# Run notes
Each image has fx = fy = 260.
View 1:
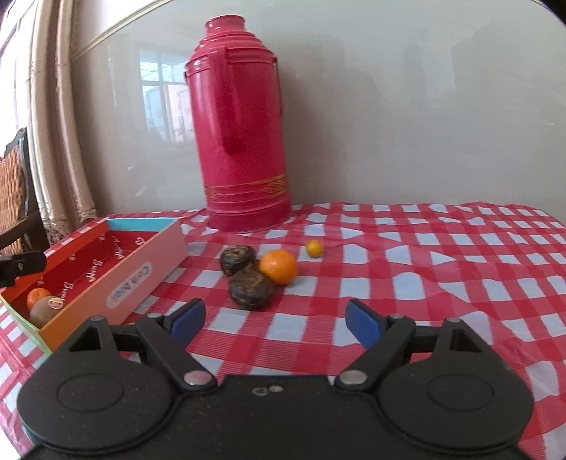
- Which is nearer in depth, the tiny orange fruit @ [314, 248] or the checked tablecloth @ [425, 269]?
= checked tablecloth
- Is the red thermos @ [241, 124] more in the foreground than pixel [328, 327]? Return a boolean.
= false
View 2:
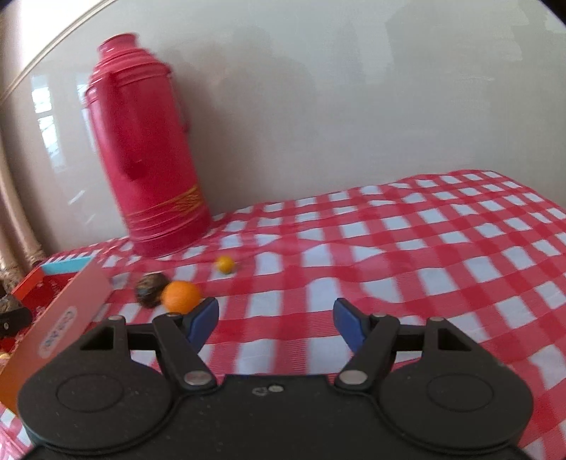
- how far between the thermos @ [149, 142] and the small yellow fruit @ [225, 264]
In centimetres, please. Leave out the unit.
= 20.1
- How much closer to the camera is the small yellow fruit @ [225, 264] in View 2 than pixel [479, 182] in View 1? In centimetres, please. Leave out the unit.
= 11.3
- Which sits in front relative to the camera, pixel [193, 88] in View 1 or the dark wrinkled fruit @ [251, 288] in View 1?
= dark wrinkled fruit @ [251, 288] in View 1
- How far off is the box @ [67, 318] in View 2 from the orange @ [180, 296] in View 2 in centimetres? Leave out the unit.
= 15.5
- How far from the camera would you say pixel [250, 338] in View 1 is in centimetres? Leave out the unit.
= 21.1
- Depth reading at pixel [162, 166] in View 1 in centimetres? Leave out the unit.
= 58.3
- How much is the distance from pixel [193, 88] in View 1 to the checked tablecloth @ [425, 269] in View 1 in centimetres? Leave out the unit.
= 40.5
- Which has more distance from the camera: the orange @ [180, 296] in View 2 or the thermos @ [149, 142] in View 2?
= thermos
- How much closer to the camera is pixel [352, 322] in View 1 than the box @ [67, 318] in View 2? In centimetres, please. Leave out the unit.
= 10.0
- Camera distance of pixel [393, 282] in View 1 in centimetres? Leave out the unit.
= 25.2
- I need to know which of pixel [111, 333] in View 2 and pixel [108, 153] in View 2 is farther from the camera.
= pixel [108, 153] in View 2
